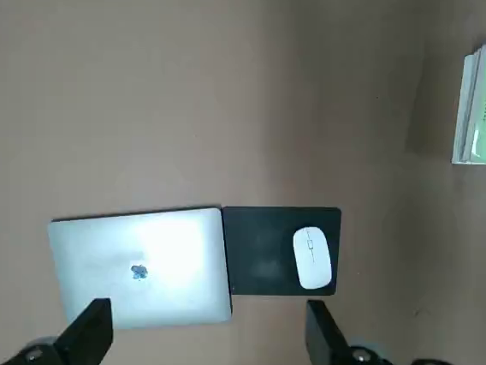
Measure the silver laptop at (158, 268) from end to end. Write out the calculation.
Actual size: about 30.0 cm
Edge pixels: (58, 278), (225, 263)
Size in pixels = sqrt((225 - 58)^2 + (278 - 263)^2) = 168 px
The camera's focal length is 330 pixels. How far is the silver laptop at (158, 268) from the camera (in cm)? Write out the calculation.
Distance from the camera = focal length * actual size / size in pixels = 330 * 30.0 / 168 = 58.9 cm
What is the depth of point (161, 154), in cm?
55.6
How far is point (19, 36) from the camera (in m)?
0.524
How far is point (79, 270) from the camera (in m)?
0.585
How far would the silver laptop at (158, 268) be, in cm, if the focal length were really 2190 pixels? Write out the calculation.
Distance from the camera = focal length * actual size / size in pixels = 2190 * 30.0 / 168 = 391.1 cm
